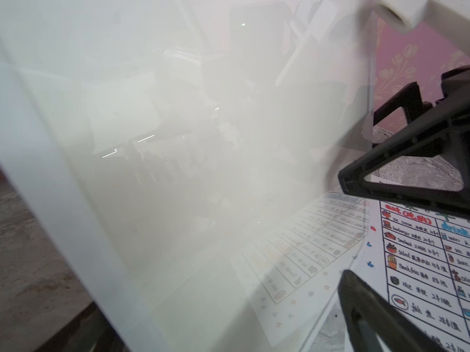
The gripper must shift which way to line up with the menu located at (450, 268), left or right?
right
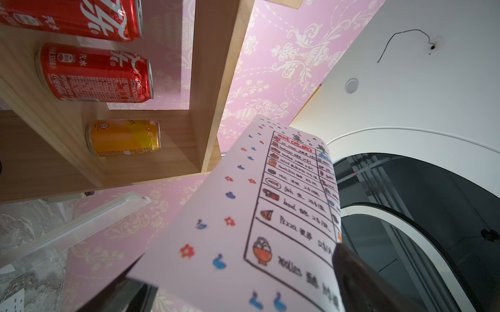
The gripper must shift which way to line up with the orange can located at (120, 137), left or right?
left
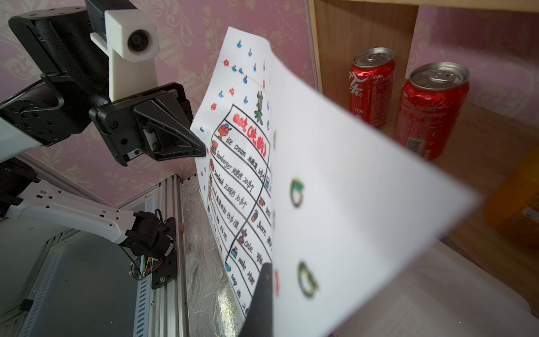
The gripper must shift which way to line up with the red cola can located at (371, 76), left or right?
right
